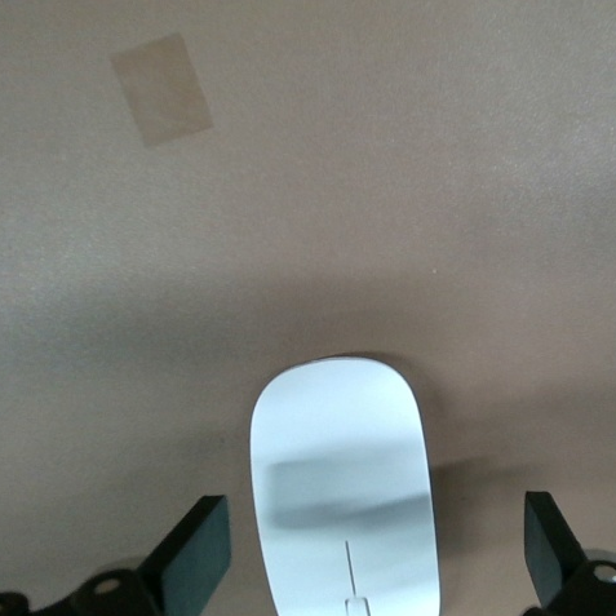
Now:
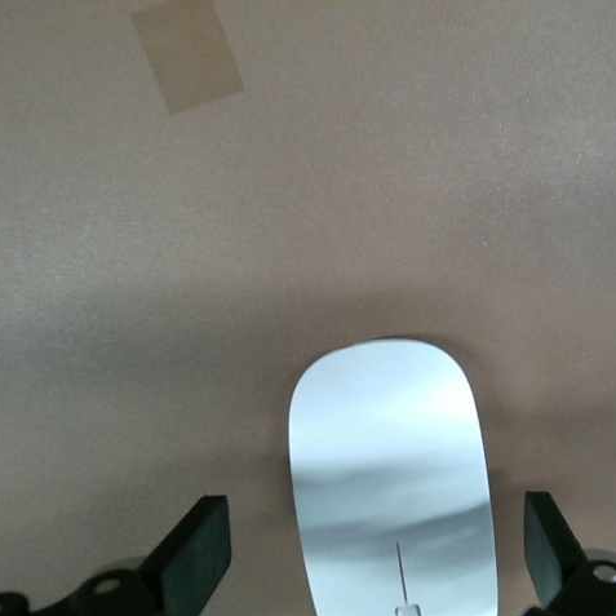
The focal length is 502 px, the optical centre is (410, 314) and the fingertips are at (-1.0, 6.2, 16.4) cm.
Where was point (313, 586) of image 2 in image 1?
[270, 574]
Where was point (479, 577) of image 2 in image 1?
[421, 569]
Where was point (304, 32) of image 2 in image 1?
[269, 75]
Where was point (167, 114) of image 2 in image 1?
[142, 147]
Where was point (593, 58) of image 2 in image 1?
[536, 103]
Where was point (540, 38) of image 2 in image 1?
[487, 83]
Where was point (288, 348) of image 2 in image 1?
[254, 362]
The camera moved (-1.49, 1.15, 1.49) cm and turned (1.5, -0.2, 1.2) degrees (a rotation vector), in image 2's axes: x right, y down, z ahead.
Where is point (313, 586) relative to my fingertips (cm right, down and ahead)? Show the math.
Match in image 1: (270, 574)
Lens distortion: small
Without the rotation = (270, 574) rotated by (-1.5, 0.2, -1.2) degrees = (276, 594)
Parallax in x = 276 - 313 = -37 px
Pixels from centre = 276 - 410 = -134 px
Depth = (focal length * move right - pixels from centre * move ahead) / parallax = (502 * (-1.49) - (-134) * 1.49) / (-37) = (-747.98 - (-199.66)) / (-37) = -548.32 / (-37) = 14.8 cm
Right of the camera = (x - centre x) * depth / focal length = (313 - 410) * 14.8 / 502 = -2.9 cm
Down from the camera = (y - centre y) * depth / focal length = (586 - 314) * 14.8 / 502 = 8.0 cm
From the fingertips = (right, down, depth) - fingertips = (-2.9, 8.0, 14.8) - (-1.0, 6.2, 16.4) = (-1.9, 1.8, -1.6) cm
Between the fingers? maybe
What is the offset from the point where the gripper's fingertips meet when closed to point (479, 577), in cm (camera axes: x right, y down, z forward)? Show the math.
Match in image 1: (421, 569)
Lens distortion: small
Without the rotation = (421, 569) rotated by (-1.5, 0.2, -1.2) degrees = (428, 585)
Parallax in x = 428 - 479 = -51 px
Pixels from centre = 428 - 410 = 18 px
Depth = (focal length * move right - pixels from centre * move ahead) / parallax = (502 * (-1.49) - 18 * 1.49) / (-51) = (-747.98 - 26.82) / (-51) = -774.8 / (-51) = 15.2 cm
Right of the camera = (x - centre x) * depth / focal length = (479 - 410) * 15.2 / 502 = 2.1 cm
Down from the camera = (y - centre y) * depth / focal length = (577 - 314) * 15.2 / 502 = 8.0 cm
From the fingertips = (right, down, depth) - fingertips = (2.1, 8.0, 15.2) - (-1.0, 6.2, 16.4) = (3.1, 1.8, -1.2) cm
Between the fingers? maybe
